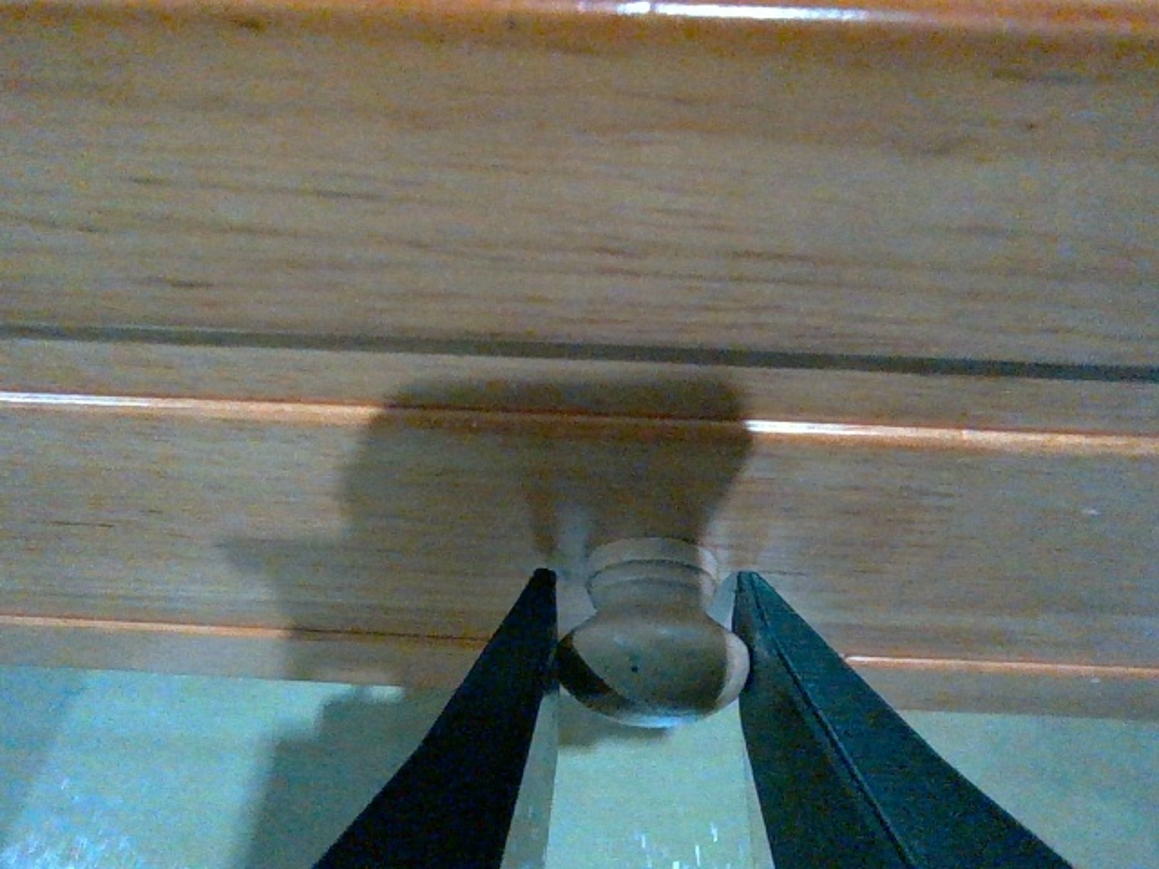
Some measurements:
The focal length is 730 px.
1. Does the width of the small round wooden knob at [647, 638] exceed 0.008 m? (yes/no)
yes
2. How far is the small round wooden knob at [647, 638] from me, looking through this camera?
Relative to the camera, the small round wooden knob at [647, 638] sits at a depth of 0.083 m.
